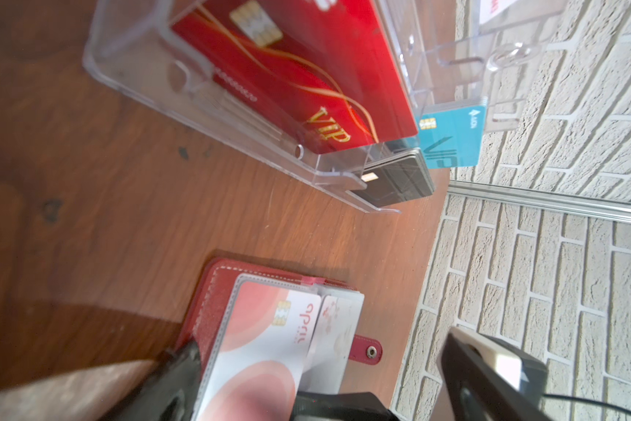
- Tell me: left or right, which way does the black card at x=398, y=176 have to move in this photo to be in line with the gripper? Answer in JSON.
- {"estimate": "left"}
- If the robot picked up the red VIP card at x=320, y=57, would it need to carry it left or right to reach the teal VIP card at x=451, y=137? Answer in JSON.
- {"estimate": "right"}
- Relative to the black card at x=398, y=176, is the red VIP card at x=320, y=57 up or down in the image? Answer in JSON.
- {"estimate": "up"}
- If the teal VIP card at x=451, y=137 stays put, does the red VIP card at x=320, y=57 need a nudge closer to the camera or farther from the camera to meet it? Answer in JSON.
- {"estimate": "farther"}
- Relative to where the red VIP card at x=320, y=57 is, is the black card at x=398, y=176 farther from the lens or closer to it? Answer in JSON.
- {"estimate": "farther"}
